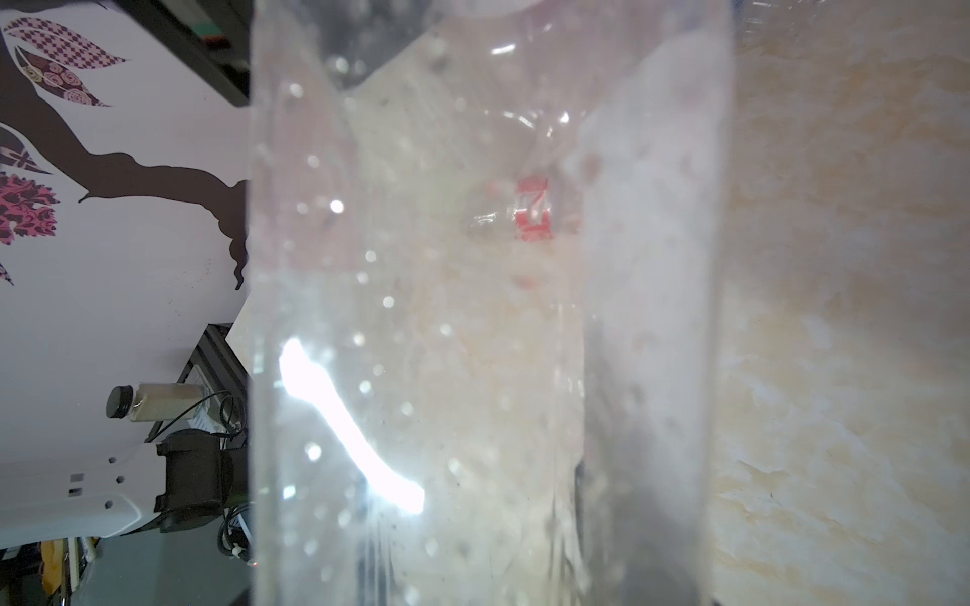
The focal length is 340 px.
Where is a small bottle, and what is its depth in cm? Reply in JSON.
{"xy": [159, 400], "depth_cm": 52.2}
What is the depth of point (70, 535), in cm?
27.9
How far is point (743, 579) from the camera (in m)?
0.238
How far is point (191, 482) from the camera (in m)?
0.338
